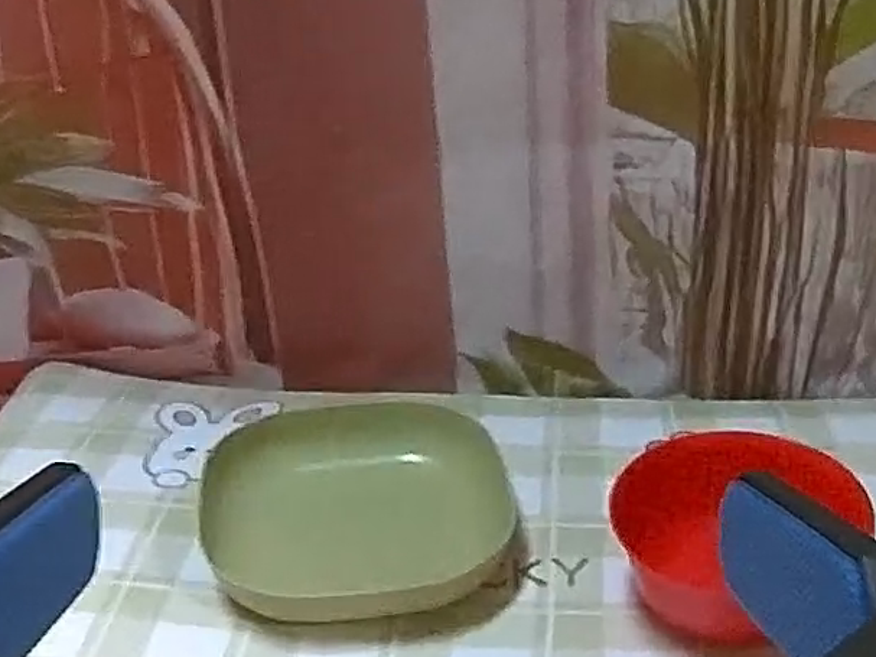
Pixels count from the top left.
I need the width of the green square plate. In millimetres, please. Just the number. 140
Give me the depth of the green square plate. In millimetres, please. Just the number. 472
